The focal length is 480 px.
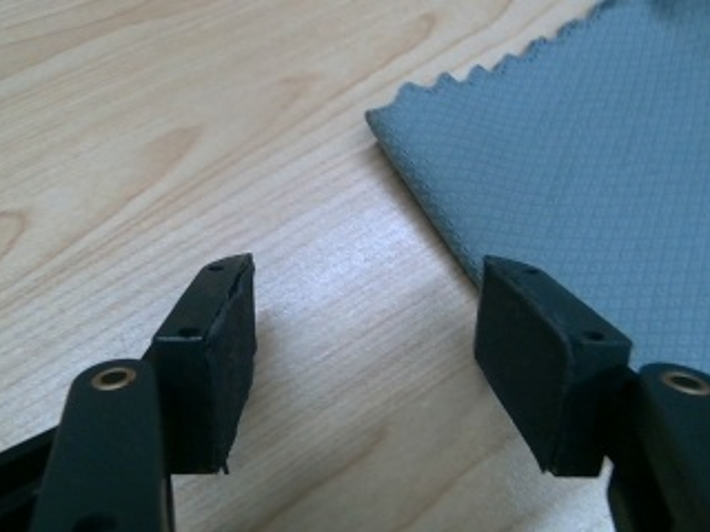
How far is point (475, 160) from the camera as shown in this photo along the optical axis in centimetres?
11.6

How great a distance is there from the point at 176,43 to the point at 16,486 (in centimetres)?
13.4

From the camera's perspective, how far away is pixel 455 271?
11.6 centimetres

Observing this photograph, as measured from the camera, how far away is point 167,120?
0.440ft

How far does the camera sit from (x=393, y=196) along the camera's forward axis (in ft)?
0.416

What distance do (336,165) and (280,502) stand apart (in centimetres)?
8.3

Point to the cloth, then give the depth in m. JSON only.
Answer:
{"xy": [615, 167], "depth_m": 0.134}

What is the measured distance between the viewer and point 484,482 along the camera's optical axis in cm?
9.9

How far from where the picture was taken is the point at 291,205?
0.408ft

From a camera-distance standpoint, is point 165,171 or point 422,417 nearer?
point 422,417

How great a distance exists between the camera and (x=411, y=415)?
4.09 inches

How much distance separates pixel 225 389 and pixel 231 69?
0.353 ft

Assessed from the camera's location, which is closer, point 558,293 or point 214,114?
point 558,293

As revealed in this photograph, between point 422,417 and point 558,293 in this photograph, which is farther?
point 422,417

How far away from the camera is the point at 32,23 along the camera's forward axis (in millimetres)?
148

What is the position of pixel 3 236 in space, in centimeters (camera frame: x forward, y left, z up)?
(11.6, 9.0, 0.8)

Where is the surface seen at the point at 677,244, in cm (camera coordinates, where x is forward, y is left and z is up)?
(12.4, -7.9, 0.5)

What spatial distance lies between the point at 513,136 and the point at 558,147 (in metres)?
0.018
